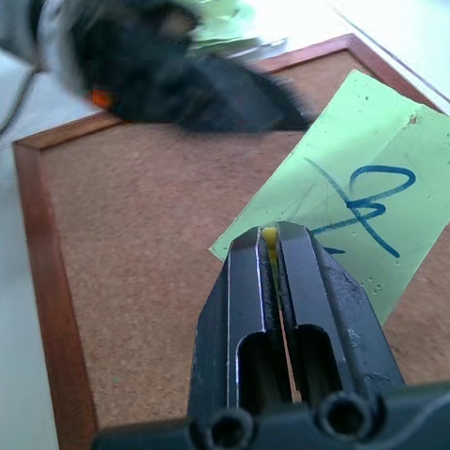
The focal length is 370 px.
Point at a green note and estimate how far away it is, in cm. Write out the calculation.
Pixel: (383, 169)
Endpoints: (293, 152), (433, 243)
Span in pixels = sqrt((433 - 293)^2 + (243 - 152)^2) = 167 px
True span ≈ 5.4 cm
Depth = focal length * true span / span in pixels = 370 * 5.4 / 167 = 12.0 cm
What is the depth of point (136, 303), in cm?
20.2
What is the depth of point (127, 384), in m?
0.181
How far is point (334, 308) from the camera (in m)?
0.065
